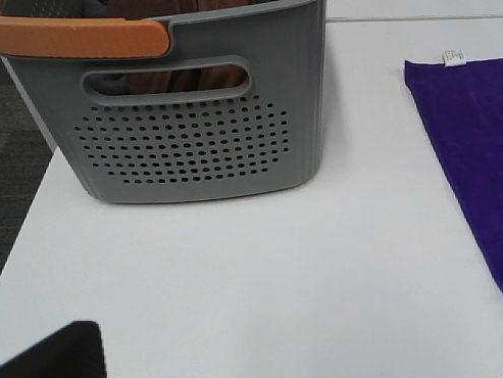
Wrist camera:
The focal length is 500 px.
Q: The orange handle at (76, 35) — how far ahead of the fingertips along the approach axis?
A: 246 millimeters
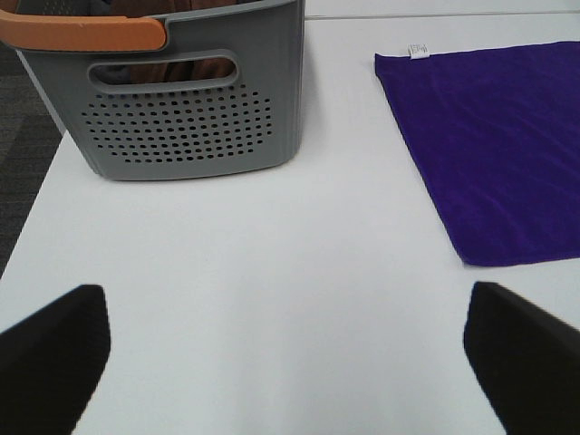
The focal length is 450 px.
Q: The orange handle at (82, 32) — how far ahead of the fingertips along the approach axis?
A: 246 millimeters
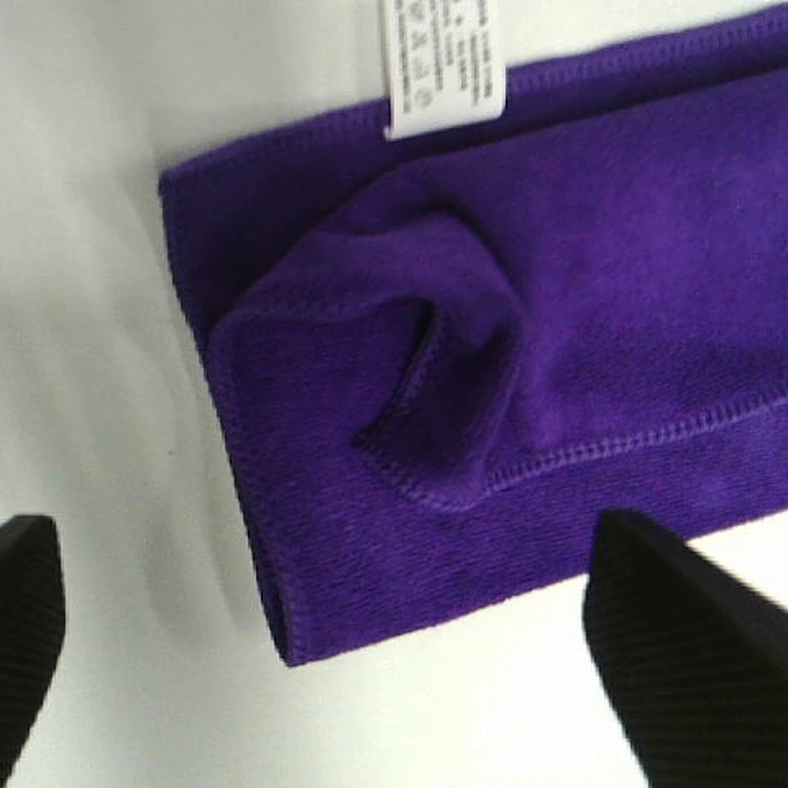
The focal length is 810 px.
Q: The tag at (442, 66) — how far ahead of the fingertips along the approach axis?
A: 96 millimeters
